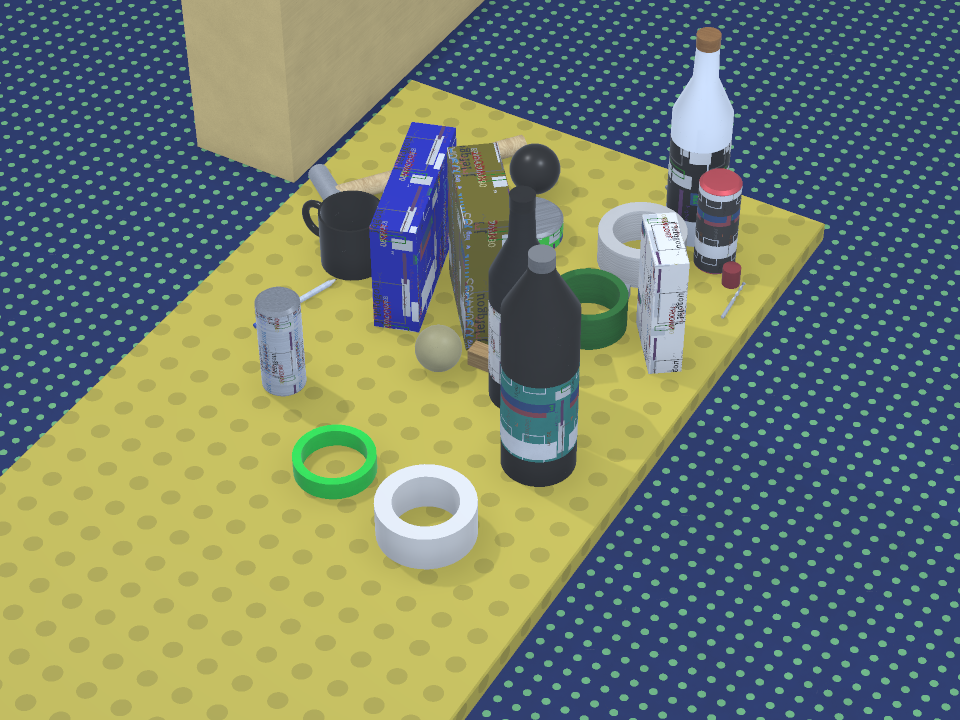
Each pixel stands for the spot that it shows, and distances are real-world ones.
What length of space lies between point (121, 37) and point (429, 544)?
7.004 feet

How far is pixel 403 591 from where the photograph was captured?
2459 mm

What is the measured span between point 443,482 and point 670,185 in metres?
0.561

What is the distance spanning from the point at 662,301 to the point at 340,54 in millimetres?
1490

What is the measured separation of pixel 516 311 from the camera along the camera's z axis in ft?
7.939

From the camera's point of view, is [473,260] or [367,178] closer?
[473,260]

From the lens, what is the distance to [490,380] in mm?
2659

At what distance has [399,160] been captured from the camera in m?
2.760

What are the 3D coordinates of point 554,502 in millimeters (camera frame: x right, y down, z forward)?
(84, 161, 2555)

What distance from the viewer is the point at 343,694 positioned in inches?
92.70

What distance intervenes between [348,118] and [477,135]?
3.465ft

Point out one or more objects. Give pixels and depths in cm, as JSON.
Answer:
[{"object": "block", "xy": [478, 356], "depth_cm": 270.4}, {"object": "can", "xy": [280, 341], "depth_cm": 262.0}]

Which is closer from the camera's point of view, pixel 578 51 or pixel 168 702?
pixel 168 702

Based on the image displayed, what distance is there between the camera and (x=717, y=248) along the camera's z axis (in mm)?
2810

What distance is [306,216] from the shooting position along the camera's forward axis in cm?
286.8

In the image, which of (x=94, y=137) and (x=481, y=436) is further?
(x=94, y=137)

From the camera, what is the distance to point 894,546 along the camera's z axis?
3.348 meters

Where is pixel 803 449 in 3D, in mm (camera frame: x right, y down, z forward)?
(502, 139, 3498)
